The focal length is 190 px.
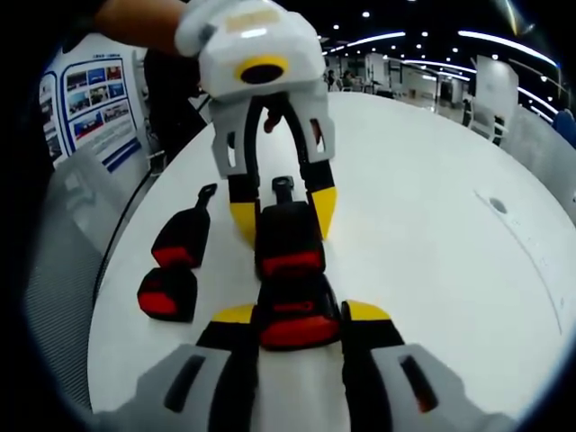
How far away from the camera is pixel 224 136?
13.0 centimetres

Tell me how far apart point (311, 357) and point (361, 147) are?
0.35 meters

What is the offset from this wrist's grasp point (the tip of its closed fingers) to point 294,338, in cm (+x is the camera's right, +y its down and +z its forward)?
(-0.4, 0.7, -3.0)

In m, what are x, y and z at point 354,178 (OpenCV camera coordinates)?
(0.081, -0.058, 0.248)

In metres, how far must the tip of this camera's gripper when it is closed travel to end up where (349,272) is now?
0.05

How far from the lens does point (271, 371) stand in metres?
0.10

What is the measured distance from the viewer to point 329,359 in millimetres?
98

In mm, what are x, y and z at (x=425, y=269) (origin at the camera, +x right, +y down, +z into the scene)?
(114, 43, 134)

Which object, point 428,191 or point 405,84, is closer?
point 428,191

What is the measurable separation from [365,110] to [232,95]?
0.72 metres

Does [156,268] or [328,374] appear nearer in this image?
[328,374]

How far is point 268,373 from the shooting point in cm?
9.4

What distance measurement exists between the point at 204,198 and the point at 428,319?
0.29 metres

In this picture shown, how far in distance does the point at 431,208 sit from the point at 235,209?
21.9 centimetres

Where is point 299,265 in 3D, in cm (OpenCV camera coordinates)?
(0.3, 3.2, 13.0)

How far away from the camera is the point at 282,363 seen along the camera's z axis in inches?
3.89

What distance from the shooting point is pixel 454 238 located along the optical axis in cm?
15.0

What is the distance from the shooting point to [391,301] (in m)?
0.12

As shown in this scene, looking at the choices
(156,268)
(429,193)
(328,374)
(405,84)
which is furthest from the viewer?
(405,84)

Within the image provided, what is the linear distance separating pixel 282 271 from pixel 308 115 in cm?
11.6

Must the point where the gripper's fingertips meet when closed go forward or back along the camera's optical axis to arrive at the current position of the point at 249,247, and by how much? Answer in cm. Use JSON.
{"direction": "forward", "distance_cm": 5.2}

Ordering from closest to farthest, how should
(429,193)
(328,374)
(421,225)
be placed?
(328,374) → (421,225) → (429,193)

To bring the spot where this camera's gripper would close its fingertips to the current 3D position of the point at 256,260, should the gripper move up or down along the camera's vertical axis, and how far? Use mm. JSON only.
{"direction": "up", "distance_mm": 31}

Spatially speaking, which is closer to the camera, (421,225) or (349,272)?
(349,272)

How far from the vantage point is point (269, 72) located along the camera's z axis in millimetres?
75

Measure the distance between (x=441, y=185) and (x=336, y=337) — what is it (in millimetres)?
260

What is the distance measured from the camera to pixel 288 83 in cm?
9.0
